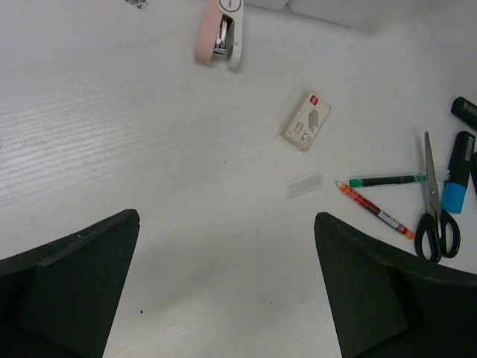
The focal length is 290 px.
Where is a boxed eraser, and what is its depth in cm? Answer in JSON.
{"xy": [307, 119], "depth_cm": 29.0}
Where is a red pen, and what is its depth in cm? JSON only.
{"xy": [373, 208], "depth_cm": 32.1}
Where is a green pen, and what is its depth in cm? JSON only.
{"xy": [388, 180], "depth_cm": 32.9}
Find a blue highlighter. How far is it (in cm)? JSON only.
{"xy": [457, 183], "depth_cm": 35.0}
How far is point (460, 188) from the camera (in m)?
0.349
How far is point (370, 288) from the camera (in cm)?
8.7
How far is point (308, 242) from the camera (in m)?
0.303
